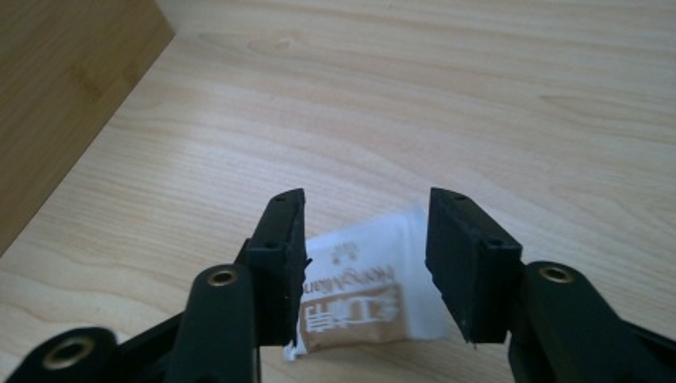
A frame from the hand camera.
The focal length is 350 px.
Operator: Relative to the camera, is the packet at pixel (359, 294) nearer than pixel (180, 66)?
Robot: yes
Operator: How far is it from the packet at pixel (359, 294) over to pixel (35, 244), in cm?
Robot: 16.5
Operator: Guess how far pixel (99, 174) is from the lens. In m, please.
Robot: 0.190
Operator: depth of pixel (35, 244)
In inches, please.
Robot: 6.9
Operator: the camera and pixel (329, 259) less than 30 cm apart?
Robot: yes
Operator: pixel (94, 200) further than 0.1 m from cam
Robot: yes
